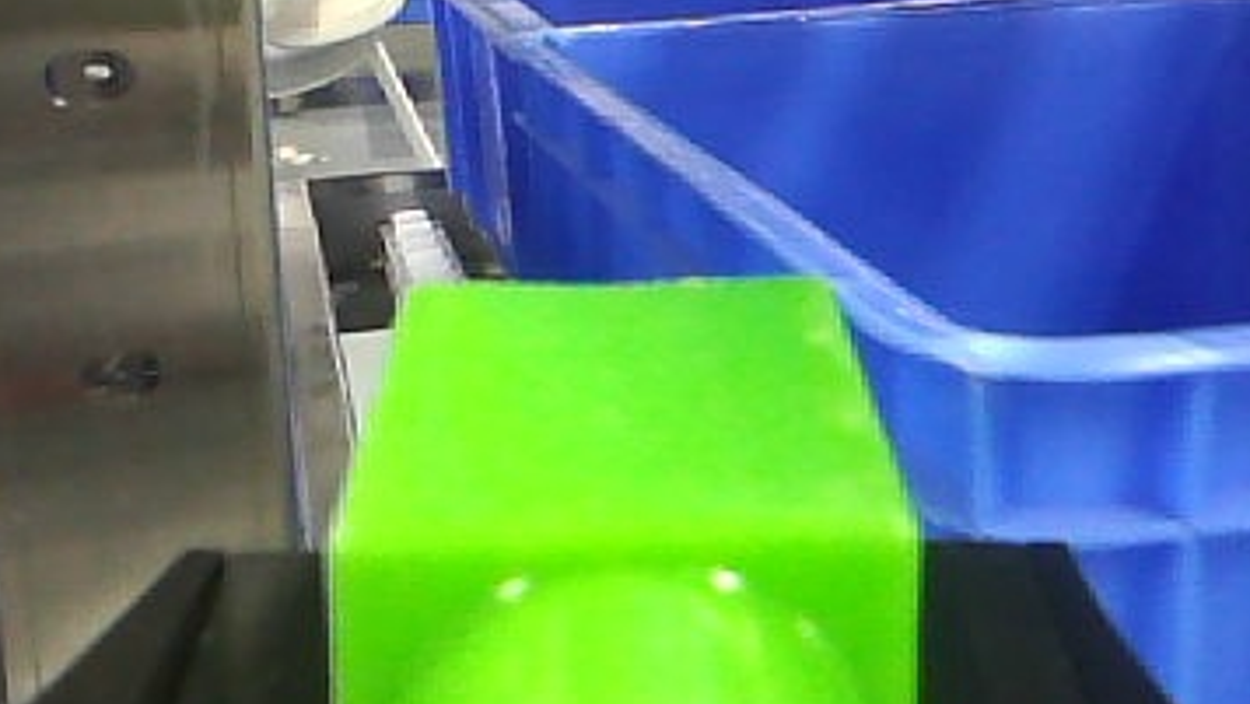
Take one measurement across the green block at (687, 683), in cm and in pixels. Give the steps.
Actual span ≈ 3.2 cm
Edge pixels: (335, 690), (917, 680)
Span in the image = √((917 - 335)² + (690 - 680)²) = 582 px
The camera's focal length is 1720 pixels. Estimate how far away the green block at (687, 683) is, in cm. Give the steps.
Depth = focal length × actual span / span in the image = 1720 × 3.2 / 582 = 9.5 cm
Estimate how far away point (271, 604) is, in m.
0.103
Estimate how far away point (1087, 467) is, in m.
0.257
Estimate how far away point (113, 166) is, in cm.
25.2
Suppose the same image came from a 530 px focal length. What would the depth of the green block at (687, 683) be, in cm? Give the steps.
Depth = focal length × actual span / span in the image = 530 × 3.2 / 582 = 2.9 cm
